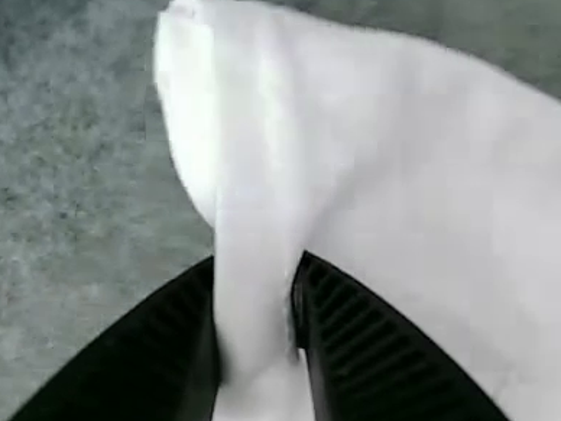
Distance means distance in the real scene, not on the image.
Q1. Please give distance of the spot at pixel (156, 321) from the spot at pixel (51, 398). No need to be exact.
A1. about 0.02 m

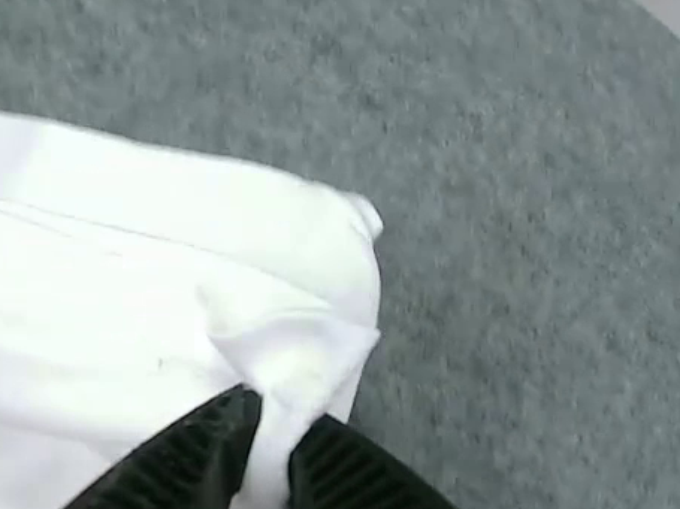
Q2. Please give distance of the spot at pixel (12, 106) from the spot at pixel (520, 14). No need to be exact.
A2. about 0.24 m

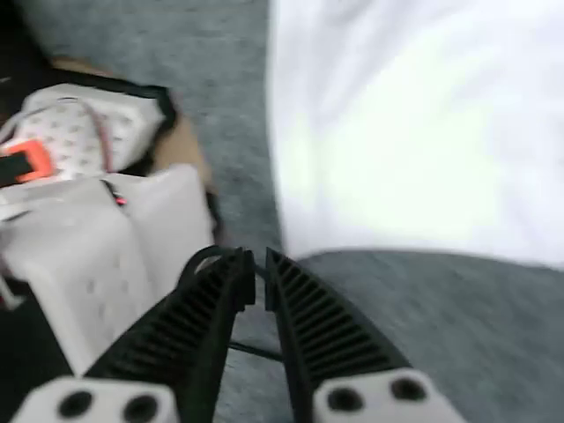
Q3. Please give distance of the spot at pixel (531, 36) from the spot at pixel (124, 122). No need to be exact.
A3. about 0.15 m

